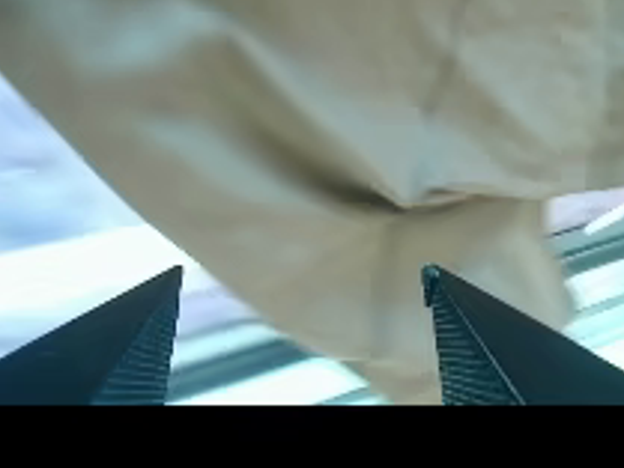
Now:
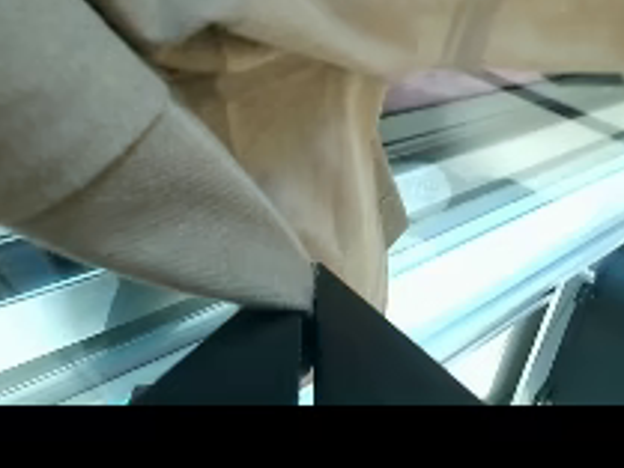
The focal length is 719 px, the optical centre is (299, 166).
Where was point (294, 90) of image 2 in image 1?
[490, 218]
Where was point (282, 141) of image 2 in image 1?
[486, 248]
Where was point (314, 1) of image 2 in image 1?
[494, 167]
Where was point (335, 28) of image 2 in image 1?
[509, 180]
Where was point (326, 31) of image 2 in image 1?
[503, 183]
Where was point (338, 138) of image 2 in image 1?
[522, 244]
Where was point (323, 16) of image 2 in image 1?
[500, 175]
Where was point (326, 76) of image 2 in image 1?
[510, 208]
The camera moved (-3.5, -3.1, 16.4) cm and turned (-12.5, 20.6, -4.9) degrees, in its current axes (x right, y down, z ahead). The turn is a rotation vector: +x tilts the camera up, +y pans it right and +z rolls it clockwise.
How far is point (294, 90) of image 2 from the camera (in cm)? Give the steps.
Match in image 1: (490, 218)
Lens distortion: small
Corrected for the turn = (490, 218) rotated by (12.5, -20.6, 4.9) degrees = (228, 64)
Disparity in x = 228 − 294 = -66 px
Pixels from centre = 228 − 299 = -71 px
Depth = (focal length × move right − pixels from centre × move ahead) ÷ disparity = (719 × (-3.5) − (-71) × 16.4) ÷ (-66) = (-2516.5 − (-1164.4)) ÷ (-66) = -1352.1 ÷ (-66) = 20.5 cm
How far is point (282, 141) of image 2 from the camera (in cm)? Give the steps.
Match in image 1: (486, 248)
Lens distortion: small
Corrected for the turn = (486, 248) rotated by (12.5, -20.6, 4.9) degrees = (222, 93)
Disparity in x = 222 − 282 = -60 px
Pixels from centre = 222 − 299 = -77 px
Depth = (focal length × move right − pixels from centre × move ahead) ÷ disparity = (719 × (-3.5) − (-77) × 16.4) ÷ (-60) = (-2516.5 − (-1262.8)) ÷ (-60) = -1253.7 ÷ (-60) = 20.9 cm
